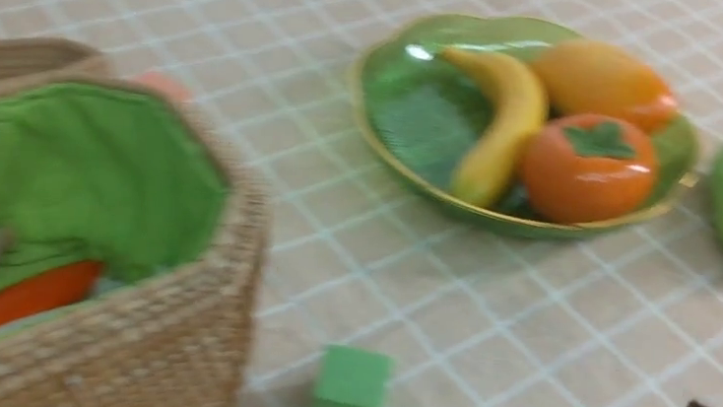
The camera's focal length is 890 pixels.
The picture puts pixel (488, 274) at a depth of 57.9 centimeters.
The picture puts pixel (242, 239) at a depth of 37.2 centimeters.
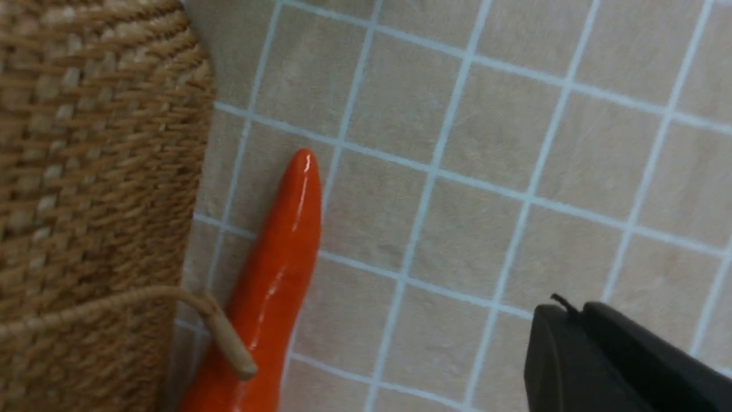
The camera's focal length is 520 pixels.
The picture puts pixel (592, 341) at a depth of 9.9 centimeters.
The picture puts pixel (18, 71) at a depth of 10.6 centimeters.
